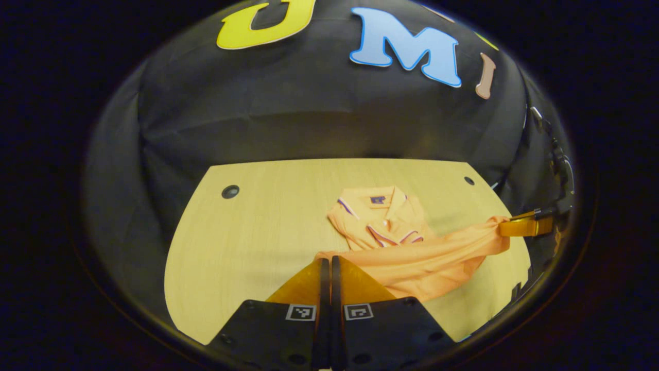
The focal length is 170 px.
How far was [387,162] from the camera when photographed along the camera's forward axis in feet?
1.99

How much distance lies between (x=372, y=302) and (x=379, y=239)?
25.8 centimetres

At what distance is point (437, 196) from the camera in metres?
0.46

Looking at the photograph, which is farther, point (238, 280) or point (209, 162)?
point (209, 162)

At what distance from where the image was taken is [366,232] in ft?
1.07

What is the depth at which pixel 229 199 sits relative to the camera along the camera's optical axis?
1.398 ft

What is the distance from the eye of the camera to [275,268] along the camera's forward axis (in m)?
0.28

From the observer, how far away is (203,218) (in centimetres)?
36.1

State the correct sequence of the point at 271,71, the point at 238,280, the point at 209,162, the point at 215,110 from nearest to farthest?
the point at 238,280
the point at 271,71
the point at 215,110
the point at 209,162

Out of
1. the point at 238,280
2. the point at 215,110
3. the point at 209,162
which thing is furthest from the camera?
the point at 209,162

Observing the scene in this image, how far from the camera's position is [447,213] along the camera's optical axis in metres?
0.40

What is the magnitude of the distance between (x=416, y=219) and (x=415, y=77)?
0.51 meters

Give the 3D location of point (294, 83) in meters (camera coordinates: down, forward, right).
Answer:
(-0.345, 0.378, -0.102)

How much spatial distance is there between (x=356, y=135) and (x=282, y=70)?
344 mm

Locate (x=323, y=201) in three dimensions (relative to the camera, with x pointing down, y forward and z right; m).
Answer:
(0.040, 0.437, -0.017)

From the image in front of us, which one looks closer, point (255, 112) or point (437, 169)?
point (255, 112)

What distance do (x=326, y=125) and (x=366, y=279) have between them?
489mm

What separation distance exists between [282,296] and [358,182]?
459 millimetres

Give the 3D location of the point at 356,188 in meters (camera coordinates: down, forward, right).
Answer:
(0.001, 0.477, 0.079)

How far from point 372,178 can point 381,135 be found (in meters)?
0.18

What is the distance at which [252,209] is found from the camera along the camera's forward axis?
15.88 inches

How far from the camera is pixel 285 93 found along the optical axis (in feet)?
1.30

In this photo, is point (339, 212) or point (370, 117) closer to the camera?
point (339, 212)
